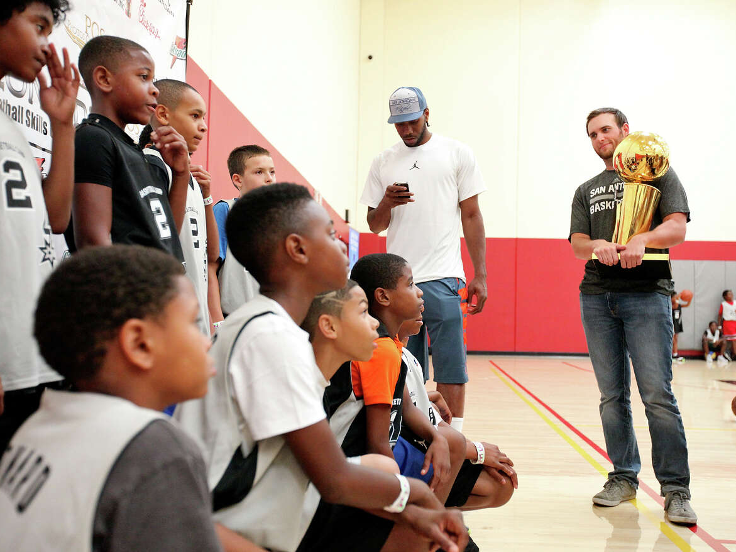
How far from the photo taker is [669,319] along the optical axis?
2776 mm

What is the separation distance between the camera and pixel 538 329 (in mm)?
11439

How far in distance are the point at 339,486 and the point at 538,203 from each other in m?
10.9

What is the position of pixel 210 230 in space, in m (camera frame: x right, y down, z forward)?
(-0.61, -0.18, 2.54)

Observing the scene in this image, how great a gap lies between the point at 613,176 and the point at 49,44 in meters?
2.36

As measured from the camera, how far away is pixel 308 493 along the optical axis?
1.32 meters

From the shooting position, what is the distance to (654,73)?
11.3 metres

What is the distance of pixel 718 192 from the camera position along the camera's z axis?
11.3 m

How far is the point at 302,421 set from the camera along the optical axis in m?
1.12

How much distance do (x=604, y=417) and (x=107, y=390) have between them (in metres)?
2.55

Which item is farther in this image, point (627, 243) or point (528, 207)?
point (528, 207)

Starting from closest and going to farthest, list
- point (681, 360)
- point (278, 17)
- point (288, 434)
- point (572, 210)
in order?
point (288, 434)
point (572, 210)
point (278, 17)
point (681, 360)

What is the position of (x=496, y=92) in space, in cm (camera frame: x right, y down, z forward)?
(224, -321, 1153)

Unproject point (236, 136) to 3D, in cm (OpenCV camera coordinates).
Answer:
(-94, -100, 473)

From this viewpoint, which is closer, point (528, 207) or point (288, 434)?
point (288, 434)

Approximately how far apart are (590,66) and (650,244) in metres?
9.80

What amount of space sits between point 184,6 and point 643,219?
2.43 metres

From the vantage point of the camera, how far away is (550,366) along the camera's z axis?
31.5ft

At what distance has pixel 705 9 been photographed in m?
11.3

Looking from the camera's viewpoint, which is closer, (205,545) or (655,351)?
(205,545)

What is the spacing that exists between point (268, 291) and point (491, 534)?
156 centimetres

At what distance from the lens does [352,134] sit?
438 inches

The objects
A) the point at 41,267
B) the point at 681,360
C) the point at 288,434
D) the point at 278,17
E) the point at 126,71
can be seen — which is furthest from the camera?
the point at 681,360
